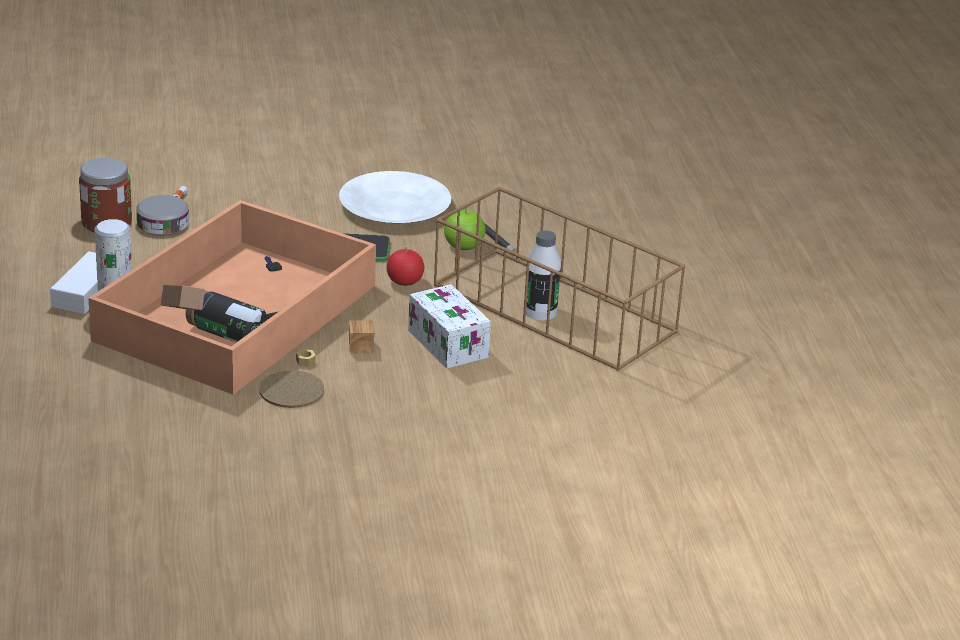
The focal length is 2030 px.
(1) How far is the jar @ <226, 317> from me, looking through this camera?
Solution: 3.01 m
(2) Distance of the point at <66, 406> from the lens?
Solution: 2.87 m
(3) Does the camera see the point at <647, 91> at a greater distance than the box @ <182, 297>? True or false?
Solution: True
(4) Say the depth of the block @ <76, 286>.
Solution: 3.10 m
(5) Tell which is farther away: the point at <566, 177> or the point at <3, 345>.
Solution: The point at <566, 177>
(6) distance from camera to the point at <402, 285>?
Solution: 3.20 m
